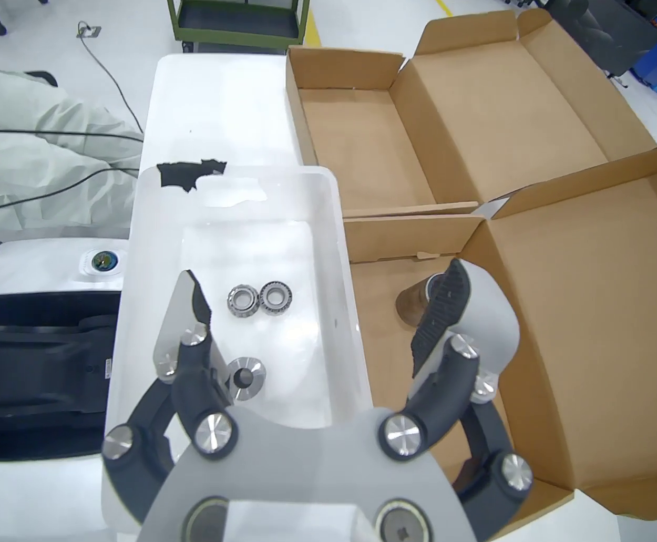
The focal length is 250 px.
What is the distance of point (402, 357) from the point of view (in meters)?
0.311

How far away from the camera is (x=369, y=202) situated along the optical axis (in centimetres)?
37.8

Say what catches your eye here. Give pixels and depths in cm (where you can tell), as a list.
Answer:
- ragged black scrap [189, 173]: 25.1 cm
- pale cloth [43, 152]
- dark metal tube [408, 305]: 30.4 cm

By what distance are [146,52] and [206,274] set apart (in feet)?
5.375

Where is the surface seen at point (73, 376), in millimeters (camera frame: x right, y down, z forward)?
(-539, 225, 484)

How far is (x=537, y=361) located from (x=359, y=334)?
0.685 ft

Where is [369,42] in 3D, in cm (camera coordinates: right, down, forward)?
(26.3, -146.0, 149.7)

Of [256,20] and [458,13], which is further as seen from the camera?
[458,13]

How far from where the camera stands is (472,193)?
347mm

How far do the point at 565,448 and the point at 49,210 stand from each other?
91.2 centimetres

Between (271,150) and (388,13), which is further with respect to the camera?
(388,13)

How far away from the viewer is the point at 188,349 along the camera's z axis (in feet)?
0.268

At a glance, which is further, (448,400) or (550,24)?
(550,24)

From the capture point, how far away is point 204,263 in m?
0.310

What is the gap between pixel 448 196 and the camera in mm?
383

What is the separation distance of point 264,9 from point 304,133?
4.975ft

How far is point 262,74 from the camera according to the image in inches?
17.10

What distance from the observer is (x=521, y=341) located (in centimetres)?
28.3
